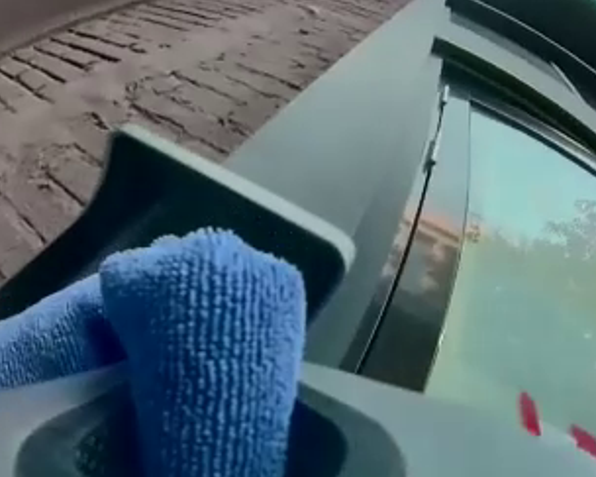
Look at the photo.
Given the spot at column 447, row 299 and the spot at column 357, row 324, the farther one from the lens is the spot at column 447, row 299.
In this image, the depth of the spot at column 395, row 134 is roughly 31.7 centimetres.
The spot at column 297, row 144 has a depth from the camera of 27.1 centimetres.
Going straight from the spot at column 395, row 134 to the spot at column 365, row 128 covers 3.4 centimetres.
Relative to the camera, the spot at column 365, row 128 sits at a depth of 31.2 centimetres.
